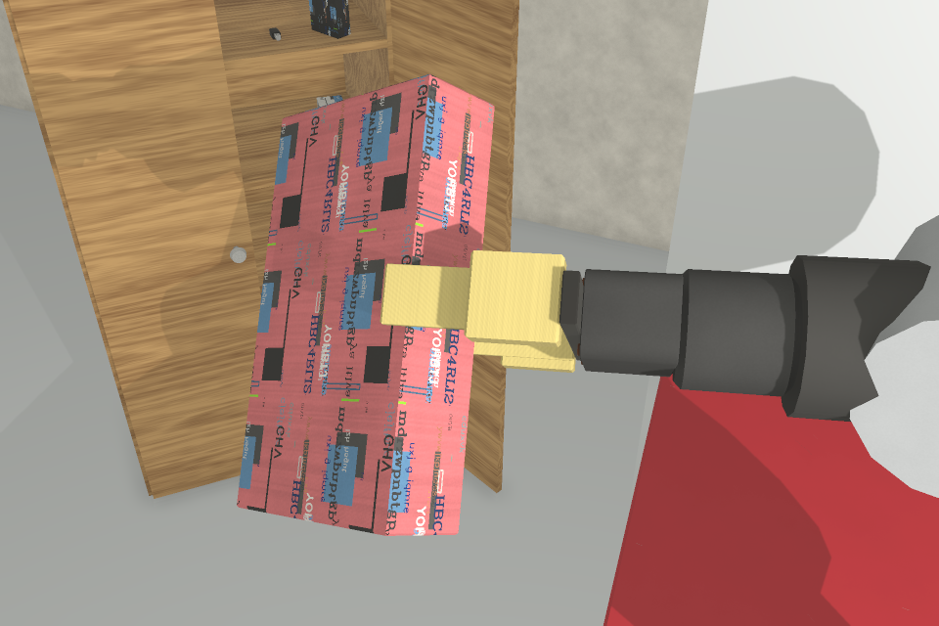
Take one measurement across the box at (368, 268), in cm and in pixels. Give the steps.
Real size ≈ 17.3 cm
Edge pixels: (346, 527), (384, 87)
Size in the image = sqrt((384 - 346)^2 + (527 - 87)^2) = 442 px
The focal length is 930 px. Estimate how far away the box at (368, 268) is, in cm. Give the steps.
Depth = focal length * real size / size in the image = 930 * 17.3 / 442 = 36.4 cm
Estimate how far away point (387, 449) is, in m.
0.338
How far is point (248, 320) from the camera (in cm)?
168.3
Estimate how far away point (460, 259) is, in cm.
36.5
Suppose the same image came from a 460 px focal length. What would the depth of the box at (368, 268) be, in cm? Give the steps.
Depth = focal length * real size / size in the image = 460 * 17.3 / 442 = 18.0 cm
